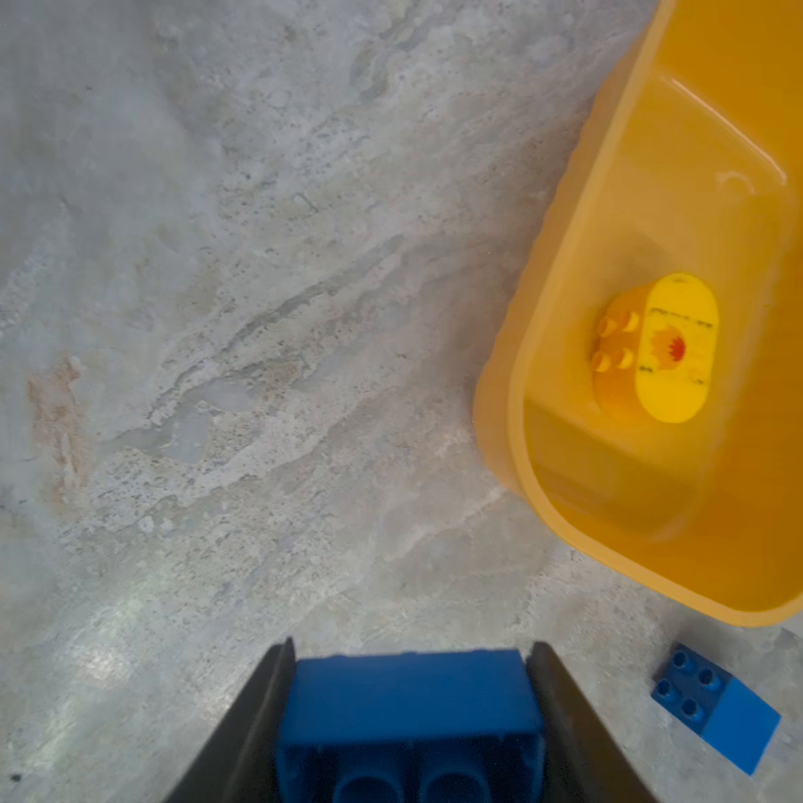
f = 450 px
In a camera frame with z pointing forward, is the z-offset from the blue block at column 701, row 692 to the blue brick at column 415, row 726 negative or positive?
Negative
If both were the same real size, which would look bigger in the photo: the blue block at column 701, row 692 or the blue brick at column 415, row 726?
The blue brick
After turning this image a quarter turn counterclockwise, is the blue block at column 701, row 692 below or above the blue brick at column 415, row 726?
Above
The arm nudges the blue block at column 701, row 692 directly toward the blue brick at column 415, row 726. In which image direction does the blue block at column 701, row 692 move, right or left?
Left
